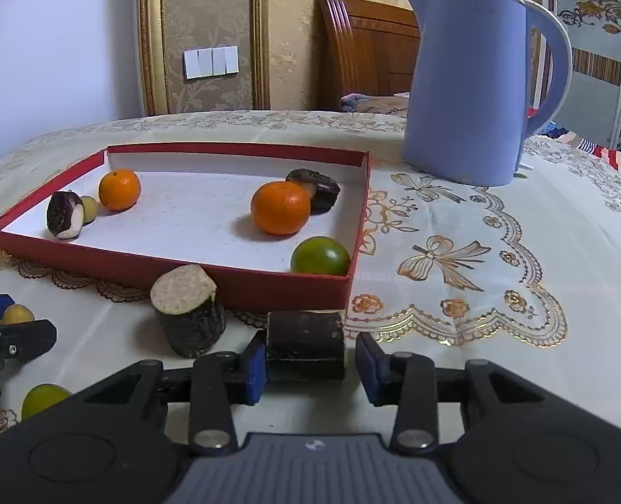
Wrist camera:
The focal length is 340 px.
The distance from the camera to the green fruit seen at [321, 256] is 7.3 inches.
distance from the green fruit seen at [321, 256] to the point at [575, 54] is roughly 144.7 inches
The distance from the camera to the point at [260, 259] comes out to 9.0 inches.
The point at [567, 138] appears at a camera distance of 60.7 inches.
